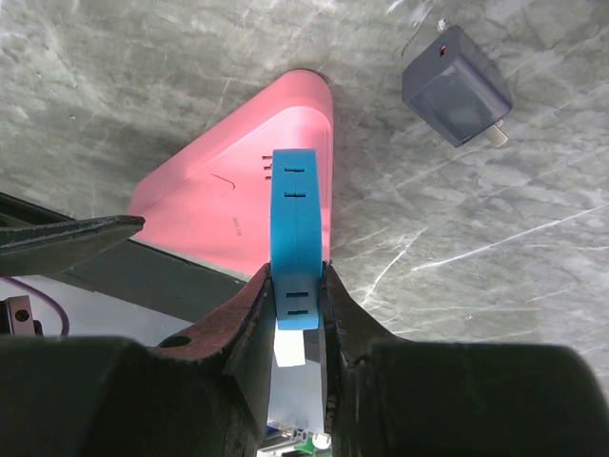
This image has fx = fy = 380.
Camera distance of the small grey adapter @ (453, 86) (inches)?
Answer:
5.5in.
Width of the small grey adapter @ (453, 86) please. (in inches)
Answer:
1.3in.
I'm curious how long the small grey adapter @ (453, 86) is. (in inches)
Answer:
2.1in.
